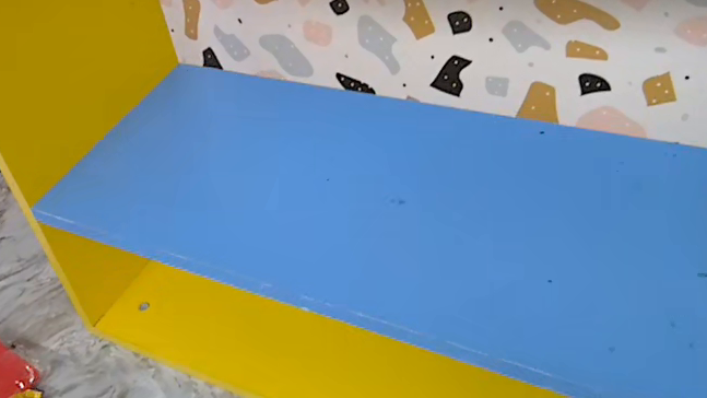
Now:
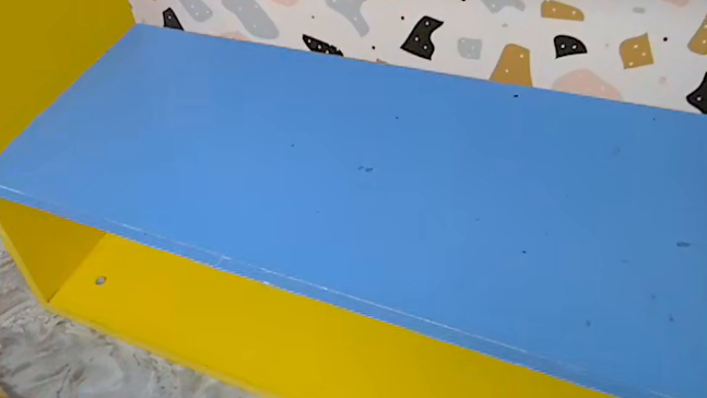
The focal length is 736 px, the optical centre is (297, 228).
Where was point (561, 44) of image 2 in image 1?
[585, 82]
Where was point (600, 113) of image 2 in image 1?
[623, 148]
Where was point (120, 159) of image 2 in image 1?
[166, 191]
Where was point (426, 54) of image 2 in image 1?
[455, 91]
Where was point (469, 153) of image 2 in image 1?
[496, 187]
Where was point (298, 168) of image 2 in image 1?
[334, 201]
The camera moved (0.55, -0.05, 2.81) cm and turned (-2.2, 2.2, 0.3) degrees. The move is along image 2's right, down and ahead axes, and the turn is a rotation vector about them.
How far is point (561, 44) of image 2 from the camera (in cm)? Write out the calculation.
Same point in image 1: (585, 82)
Lens distortion: small, but non-square pixels can throw off triangulation
Depth: about 59.2 cm
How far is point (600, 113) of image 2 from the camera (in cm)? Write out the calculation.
Same point in image 1: (623, 148)
Lens distortion: small
Corrected for the turn = (623, 148) rotated by (2.2, -2.2, -0.3) degrees = (591, 119)
Parallax in x = 591 - 600 = -9 px, too small to triangulate
Depth: about 46.8 cm
